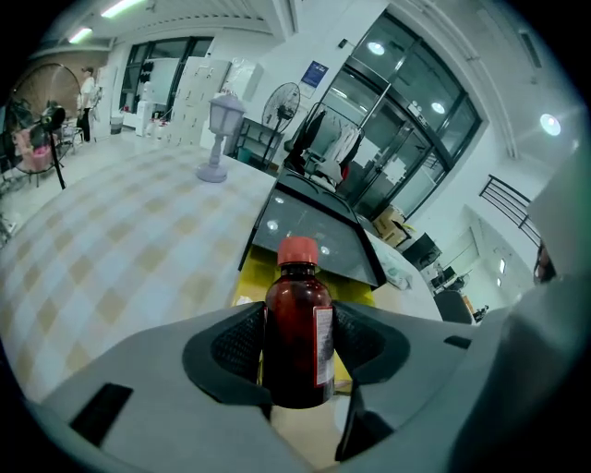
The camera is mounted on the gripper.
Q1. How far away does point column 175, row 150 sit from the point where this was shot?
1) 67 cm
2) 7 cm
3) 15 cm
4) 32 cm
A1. 4

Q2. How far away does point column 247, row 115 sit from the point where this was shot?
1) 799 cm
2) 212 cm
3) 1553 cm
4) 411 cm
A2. 2

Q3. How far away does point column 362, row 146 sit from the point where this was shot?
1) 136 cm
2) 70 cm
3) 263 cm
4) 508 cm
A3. 3

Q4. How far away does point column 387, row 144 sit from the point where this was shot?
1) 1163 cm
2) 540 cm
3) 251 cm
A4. 3

